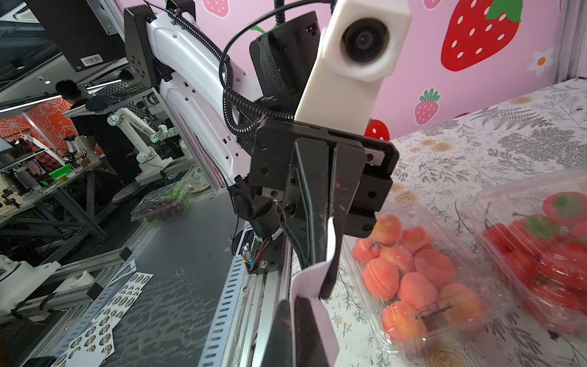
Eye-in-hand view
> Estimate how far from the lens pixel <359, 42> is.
12.2 centimetres
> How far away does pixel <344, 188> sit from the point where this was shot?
13.3 centimetres
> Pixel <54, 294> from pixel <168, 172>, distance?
71.4 centimetres
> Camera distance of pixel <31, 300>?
62.2 centimetres
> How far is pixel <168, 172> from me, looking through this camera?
124.7 centimetres
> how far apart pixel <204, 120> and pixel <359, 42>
31.5 centimetres
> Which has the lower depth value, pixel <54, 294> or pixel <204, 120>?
pixel <204, 120>
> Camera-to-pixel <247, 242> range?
51.2 centimetres
